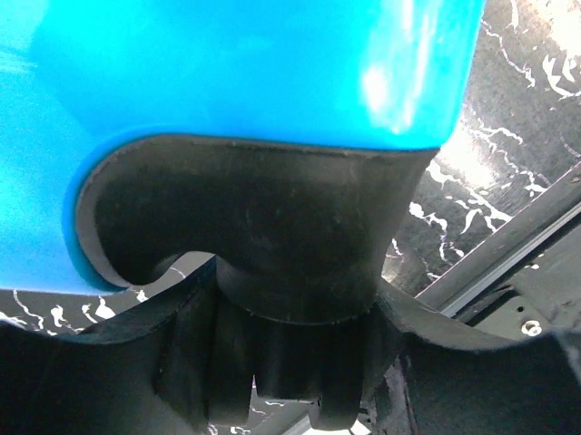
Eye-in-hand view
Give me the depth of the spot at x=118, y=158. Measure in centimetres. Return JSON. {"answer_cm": 6.6}
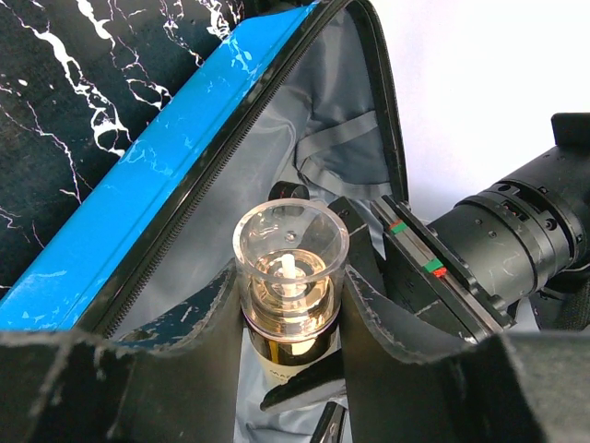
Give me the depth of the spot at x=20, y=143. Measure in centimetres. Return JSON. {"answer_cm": 22.1}
